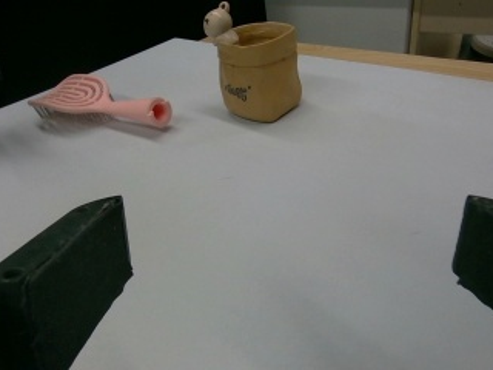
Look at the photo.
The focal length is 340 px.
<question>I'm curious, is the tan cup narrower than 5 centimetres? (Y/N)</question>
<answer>N</answer>
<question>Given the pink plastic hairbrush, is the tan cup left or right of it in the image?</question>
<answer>Right</answer>
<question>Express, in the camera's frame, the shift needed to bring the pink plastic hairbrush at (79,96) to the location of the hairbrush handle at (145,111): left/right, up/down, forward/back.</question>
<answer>Right by 10.4 centimetres, then down by 3.3 centimetres, then back by 6.5 centimetres</answer>
